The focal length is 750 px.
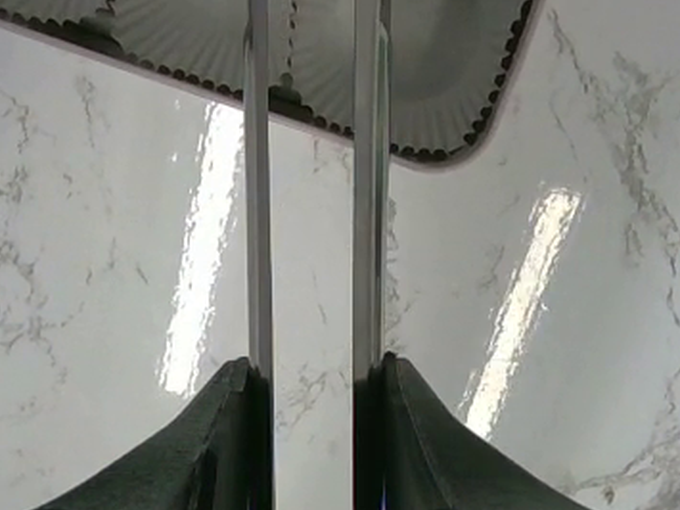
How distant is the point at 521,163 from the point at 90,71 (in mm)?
161

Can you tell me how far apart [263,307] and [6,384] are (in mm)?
118

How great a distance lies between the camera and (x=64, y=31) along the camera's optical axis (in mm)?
234

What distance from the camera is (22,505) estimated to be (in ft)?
1.10

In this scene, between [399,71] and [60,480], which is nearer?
[399,71]

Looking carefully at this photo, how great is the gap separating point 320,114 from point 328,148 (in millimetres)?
37

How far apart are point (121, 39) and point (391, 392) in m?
0.16

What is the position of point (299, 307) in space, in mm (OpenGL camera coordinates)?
(-16, -21, -300)

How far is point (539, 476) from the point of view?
324 mm

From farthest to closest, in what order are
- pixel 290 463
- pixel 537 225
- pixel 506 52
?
pixel 290 463 → pixel 537 225 → pixel 506 52

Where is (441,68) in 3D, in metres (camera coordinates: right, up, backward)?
(0.035, 0.064, -0.260)

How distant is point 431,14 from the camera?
0.839 feet

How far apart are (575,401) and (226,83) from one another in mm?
191

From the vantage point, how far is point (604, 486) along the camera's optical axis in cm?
32.5

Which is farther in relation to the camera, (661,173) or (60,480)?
(60,480)

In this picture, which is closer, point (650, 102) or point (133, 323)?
point (650, 102)

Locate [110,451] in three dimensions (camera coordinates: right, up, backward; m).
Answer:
(-0.101, -0.086, -0.324)

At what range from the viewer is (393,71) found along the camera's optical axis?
26.3 centimetres

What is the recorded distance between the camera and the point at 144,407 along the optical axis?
1.040ft

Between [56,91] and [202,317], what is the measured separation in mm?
102

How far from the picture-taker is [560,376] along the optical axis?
1.012 feet

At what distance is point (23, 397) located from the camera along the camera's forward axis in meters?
0.32

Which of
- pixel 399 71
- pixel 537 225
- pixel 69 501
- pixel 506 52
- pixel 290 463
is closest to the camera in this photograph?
pixel 69 501
